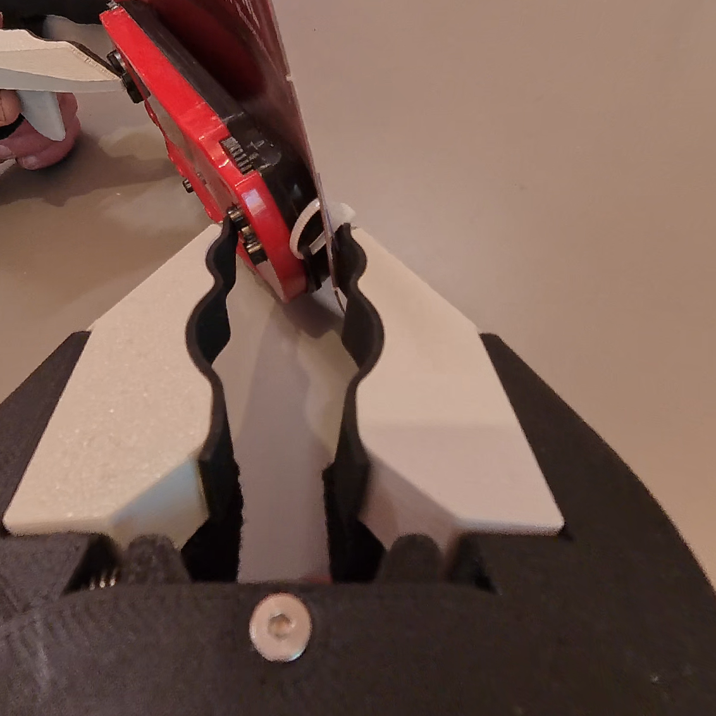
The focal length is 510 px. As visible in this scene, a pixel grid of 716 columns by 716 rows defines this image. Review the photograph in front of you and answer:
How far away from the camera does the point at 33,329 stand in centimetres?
24.4

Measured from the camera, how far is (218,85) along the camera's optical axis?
5.64 inches

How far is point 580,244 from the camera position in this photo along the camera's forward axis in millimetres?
181

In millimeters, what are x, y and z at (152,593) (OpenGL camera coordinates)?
(-21, -23, -54)

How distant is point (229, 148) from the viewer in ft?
0.435

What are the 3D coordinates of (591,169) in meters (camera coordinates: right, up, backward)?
(0.083, 0.071, -0.190)

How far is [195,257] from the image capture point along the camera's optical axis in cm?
10.7

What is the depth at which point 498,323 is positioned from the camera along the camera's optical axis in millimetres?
178

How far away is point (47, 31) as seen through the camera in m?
0.228

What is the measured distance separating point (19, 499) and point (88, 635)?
0.023m

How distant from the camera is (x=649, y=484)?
0.152 m

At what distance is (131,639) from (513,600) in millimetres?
40

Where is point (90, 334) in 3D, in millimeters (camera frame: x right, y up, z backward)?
(-49, 5, -86)

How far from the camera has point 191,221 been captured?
24.0 centimetres
